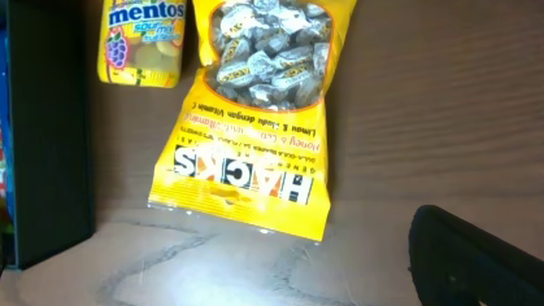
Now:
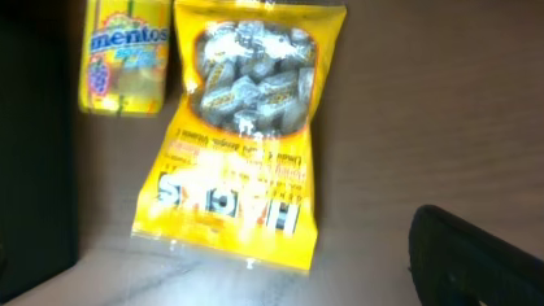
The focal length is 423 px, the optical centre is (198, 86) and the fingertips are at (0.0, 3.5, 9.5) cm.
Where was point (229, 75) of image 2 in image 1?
[244, 50]
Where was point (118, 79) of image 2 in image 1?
[136, 53]
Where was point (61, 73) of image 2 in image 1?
[79, 49]
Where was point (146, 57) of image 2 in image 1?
[163, 32]
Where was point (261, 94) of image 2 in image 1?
[276, 68]
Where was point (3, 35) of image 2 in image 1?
[23, 11]
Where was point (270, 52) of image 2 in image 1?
[286, 27]
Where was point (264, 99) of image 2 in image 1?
[279, 73]
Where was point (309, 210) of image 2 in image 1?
[322, 182]
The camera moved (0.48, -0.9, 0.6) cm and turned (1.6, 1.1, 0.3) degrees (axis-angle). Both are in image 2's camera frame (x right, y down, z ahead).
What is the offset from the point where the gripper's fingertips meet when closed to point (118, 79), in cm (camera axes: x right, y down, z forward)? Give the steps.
Match in image 1: (136, 53)
Lens distortion: small
Without the rotation = (136, 53) rotated by (-1.6, -1.1, -0.3) degrees = (128, 65)
Disparity in y = 65 − 79 = -14 px
Pixels from centre = 65 − 86 = -21 px
Depth = (focal length × move down − pixels from centre × move ahead) ÷ disparity = (423 × (-0.9) − (-21) × 0.6) ÷ (-14) = (-380.7 − (-12.6)) ÷ (-14) = -368.1 ÷ (-14) = 26.3 cm
Right of the camera = (x − centre x) × depth ÷ focal length = (118 − 198) × 26.3 ÷ 423 = -5.0 cm
Down from the camera = (y − centre y) × depth ÷ focal length = (79 − 86) × 26.3 ÷ 423 = -0.4 cm
Offset = (right, down, depth) − fingertips = (-5.0, -0.4, 26.3) − (0.0, 3.5, 9.5) = (-5.0, -3.9, 16.8) cm
Would closing now pinch that exact spot? no
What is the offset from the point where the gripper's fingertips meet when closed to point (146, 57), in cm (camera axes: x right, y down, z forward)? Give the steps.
Match in image 1: (163, 32)
Lens distortion: small
Without the rotation = (163, 32) rotated by (-1.6, -1.1, -0.3) degrees = (155, 44)
Disparity in y = 44 − 57 = -13 px
Pixels from centre = 44 − 86 = -42 px
Depth = (focal length × move down − pixels from centre × move ahead) ÷ disparity = (423 × (-0.9) − (-42) × 0.6) ÷ (-13) = (-380.7 − (-25.2)) ÷ (-13) = -355.5 ÷ (-13) = 27.3 cm
Right of the camera = (x − centre x) × depth ÷ focal length = (146 − 198) × 27.3 ÷ 423 = -3.4 cm
Down from the camera = (y − centre y) × depth ÷ focal length = (57 − 86) × 27.3 ÷ 423 = -1.9 cm
Offset = (right, down, depth) − fingertips = (-3.4, -1.9, 27.3) − (0.0, 3.5, 9.5) = (-3.4, -5.4, 17.8) cm
Would closing now pinch that exact spot? no
